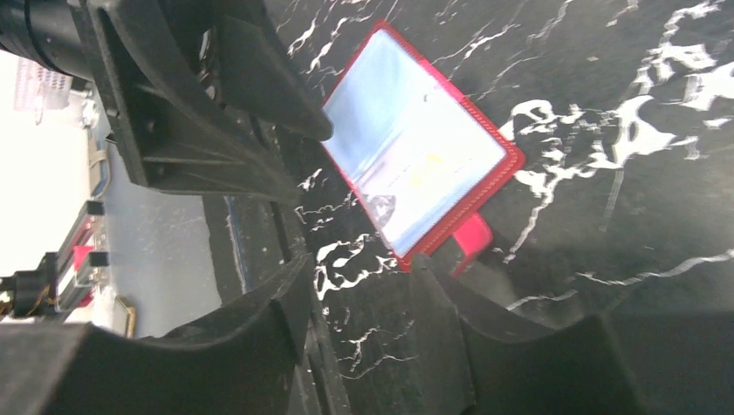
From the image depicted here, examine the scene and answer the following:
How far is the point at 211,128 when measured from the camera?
0.573ft

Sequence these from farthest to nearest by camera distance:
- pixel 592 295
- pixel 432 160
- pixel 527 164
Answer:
1. pixel 432 160
2. pixel 527 164
3. pixel 592 295

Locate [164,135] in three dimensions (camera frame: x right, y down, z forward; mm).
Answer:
(-101, -36, 188)

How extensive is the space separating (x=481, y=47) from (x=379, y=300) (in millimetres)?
179

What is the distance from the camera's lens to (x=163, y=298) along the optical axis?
0.517 meters

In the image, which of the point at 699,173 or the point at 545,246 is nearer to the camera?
the point at 699,173

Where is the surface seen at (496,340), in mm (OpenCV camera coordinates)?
(21, 22, 62)

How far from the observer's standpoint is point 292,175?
1.136ft

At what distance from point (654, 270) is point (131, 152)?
24.9 centimetres

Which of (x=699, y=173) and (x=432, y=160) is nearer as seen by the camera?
(x=699, y=173)

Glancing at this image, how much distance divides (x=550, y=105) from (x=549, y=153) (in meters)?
0.026

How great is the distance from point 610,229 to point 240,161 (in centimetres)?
18.6

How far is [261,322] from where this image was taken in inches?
3.22

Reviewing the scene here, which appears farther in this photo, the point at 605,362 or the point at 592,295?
the point at 592,295

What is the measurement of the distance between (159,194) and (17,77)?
1.825 ft

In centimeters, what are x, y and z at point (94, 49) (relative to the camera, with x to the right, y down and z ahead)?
(-10.8, -6.3, 14.9)

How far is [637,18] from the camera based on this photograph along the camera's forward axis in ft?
0.588

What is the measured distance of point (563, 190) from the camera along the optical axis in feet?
0.640

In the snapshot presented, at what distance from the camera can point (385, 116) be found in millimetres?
269

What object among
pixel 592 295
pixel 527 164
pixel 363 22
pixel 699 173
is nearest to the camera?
pixel 699 173

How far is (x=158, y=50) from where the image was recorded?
14.7 centimetres

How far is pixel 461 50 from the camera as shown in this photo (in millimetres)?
241

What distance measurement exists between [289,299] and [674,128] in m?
0.180
